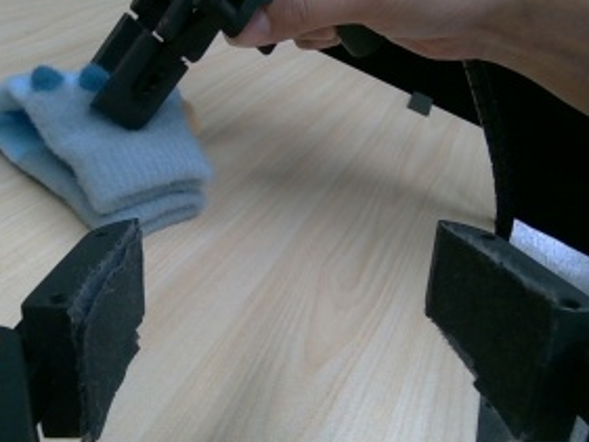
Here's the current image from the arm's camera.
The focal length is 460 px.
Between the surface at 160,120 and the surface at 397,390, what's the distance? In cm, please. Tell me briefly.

The distance is about 15.8 cm.

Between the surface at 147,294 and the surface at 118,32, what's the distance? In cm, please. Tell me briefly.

The distance is about 12.5 cm.

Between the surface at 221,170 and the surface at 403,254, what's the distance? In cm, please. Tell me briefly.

The distance is about 11.4 cm.

